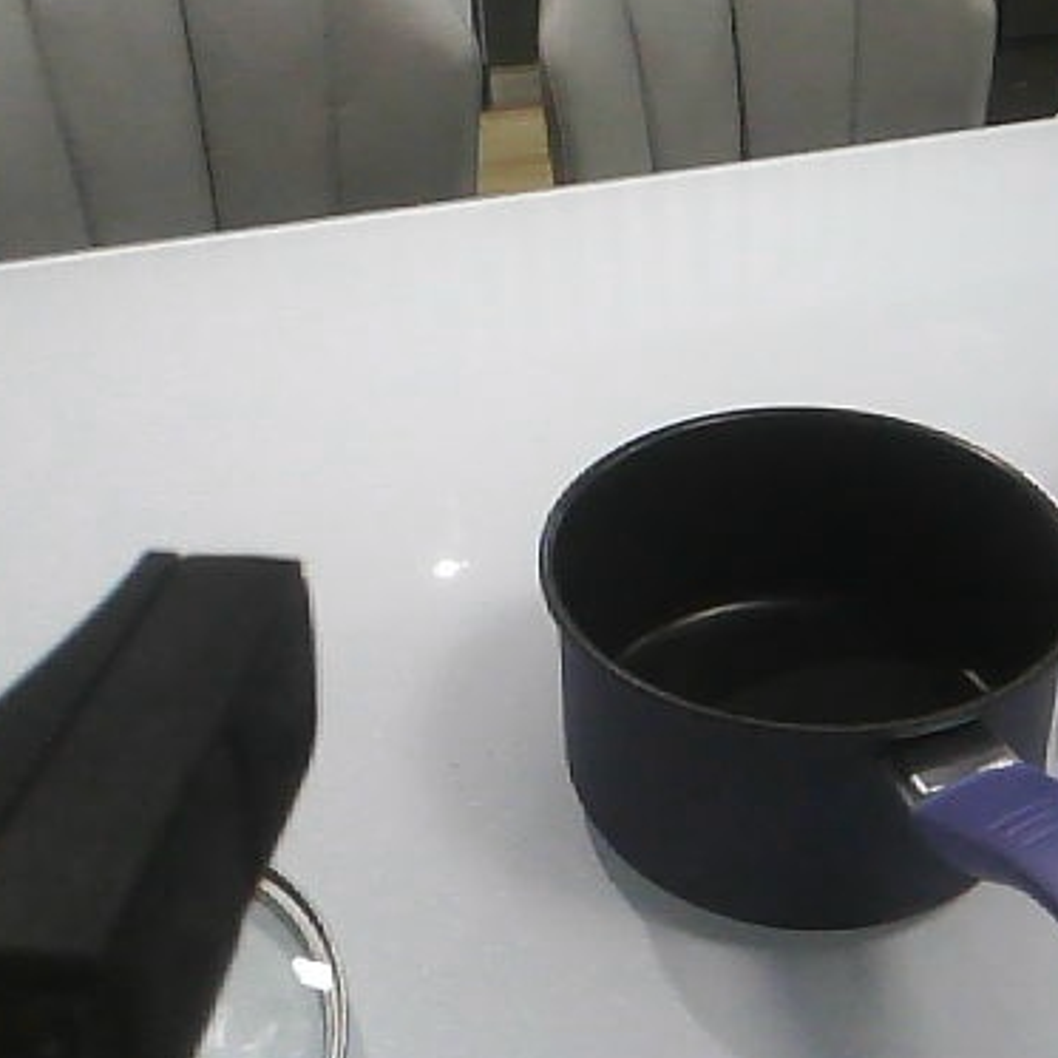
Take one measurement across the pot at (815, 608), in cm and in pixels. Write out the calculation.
Real span ≈ 17.7 cm
Edge pixels: (794, 409), (859, 927)
Span in pixels = sqrt((859 - 794)^2 + (927 - 409)^2) = 522 px
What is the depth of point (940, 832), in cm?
34.6
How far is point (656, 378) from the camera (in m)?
0.717
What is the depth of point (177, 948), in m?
0.081
